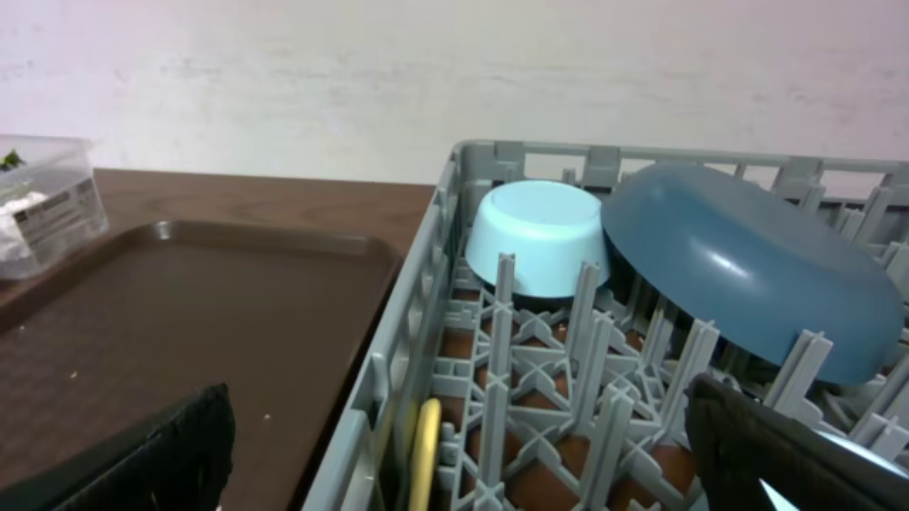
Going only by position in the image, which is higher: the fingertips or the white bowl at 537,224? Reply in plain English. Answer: In the image, the white bowl at 537,224 appears higher than the fingertips.
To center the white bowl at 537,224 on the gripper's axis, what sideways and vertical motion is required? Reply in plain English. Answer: It's 6.0 centimeters to the right and 4.6 centimeters down.
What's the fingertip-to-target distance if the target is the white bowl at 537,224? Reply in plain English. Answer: Approximately 24.6 centimeters.
